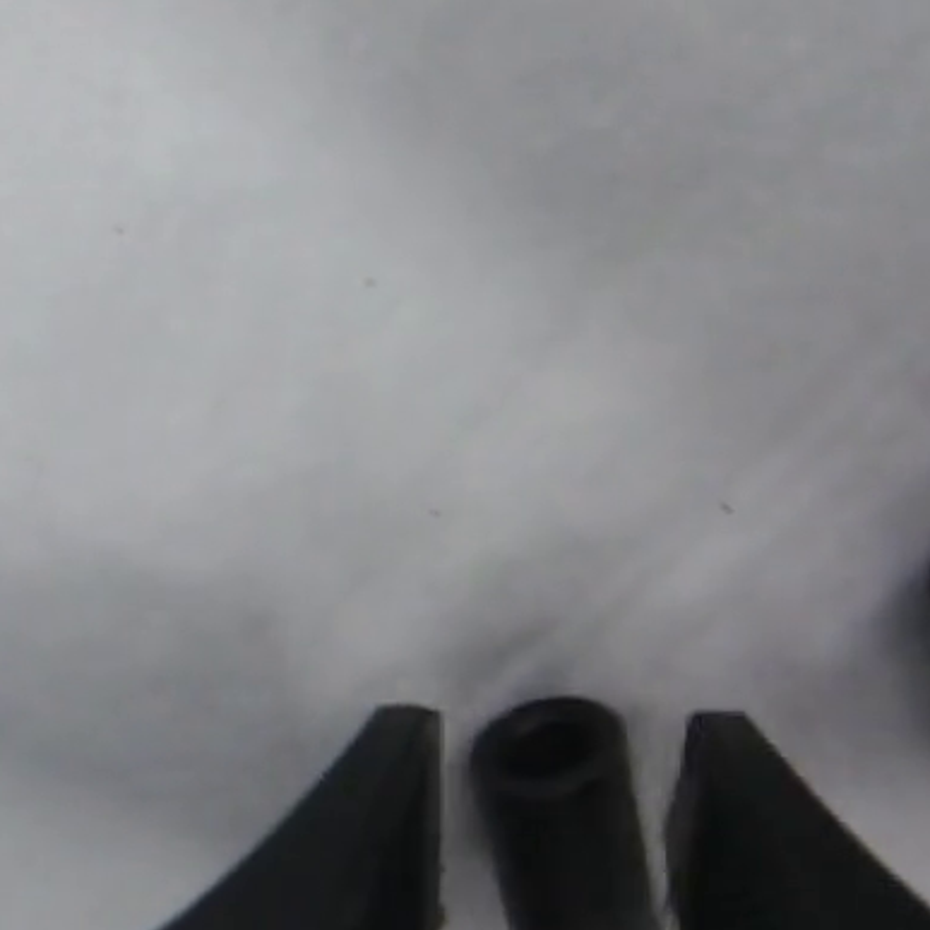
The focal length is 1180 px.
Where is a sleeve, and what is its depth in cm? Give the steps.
Position in the image: (568, 873)
Edge pixels: (495, 876), (644, 847)
Size in the image = √((644 - 495)² + (876 - 847)²) = 152 px
Physical size ≈ 1.7 cm
Distance from the camera = focal length × physical size / size in the image = 1180 × 1.7 / 152 = 13.2 cm
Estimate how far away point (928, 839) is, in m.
0.159
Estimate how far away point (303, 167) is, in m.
0.117
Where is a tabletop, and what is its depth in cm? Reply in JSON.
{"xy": [263, 308], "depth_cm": 12.2}
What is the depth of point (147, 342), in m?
0.121
